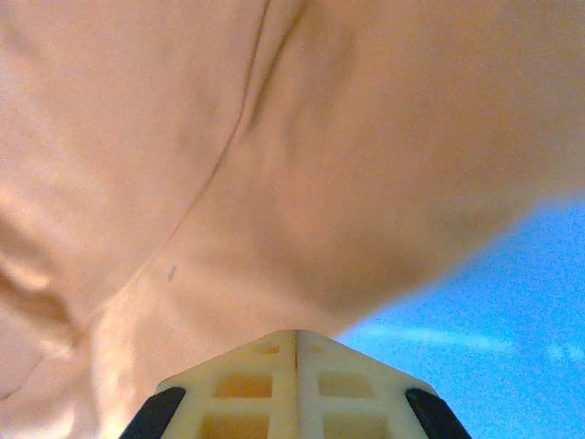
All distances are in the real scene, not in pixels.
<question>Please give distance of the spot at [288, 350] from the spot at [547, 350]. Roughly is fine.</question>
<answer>I get 6 cm.</answer>
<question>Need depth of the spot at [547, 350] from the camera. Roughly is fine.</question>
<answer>Close to 9 cm.</answer>
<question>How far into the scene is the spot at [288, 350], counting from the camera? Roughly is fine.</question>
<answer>Somewhere near 8 cm.</answer>
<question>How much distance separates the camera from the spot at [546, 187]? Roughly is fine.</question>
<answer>The spot at [546, 187] sits about 7 cm away.</answer>
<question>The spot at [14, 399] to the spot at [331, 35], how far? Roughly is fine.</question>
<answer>My estimate is 30 cm.</answer>
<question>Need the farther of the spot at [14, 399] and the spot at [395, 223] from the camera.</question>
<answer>the spot at [14, 399]</answer>
